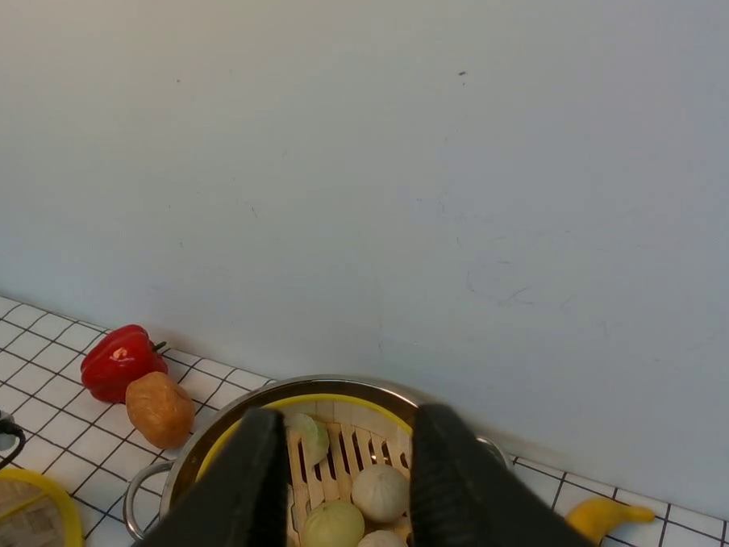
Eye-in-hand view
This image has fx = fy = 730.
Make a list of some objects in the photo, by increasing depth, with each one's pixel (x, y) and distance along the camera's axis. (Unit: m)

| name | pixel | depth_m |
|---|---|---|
| beige round vegetable | [381, 492] | 0.609 |
| yellow banana | [594, 518] | 0.656 |
| beige round vegetable | [314, 437] | 0.663 |
| brown potato | [157, 407] | 0.768 |
| red bell pepper | [127, 354] | 0.816 |

